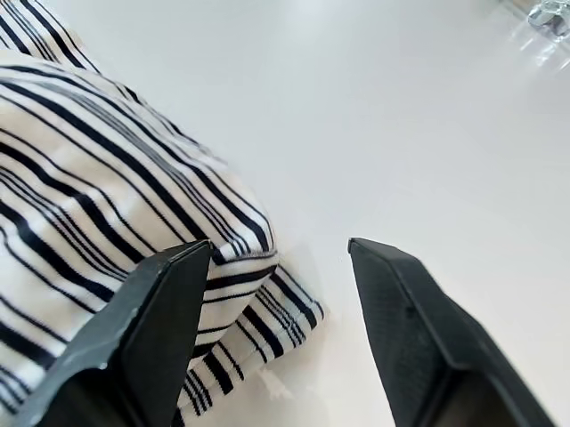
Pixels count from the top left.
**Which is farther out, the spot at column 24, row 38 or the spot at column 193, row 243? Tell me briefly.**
The spot at column 24, row 38 is further away.

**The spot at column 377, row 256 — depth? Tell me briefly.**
About 7.8 cm from the camera.

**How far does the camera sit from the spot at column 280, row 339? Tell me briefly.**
I'd estimate 11.0 cm.

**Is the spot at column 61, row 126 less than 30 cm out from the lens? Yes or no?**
Yes

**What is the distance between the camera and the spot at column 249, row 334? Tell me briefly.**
About 11.0 cm.

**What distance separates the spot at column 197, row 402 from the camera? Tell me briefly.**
Depth: 9.7 cm.

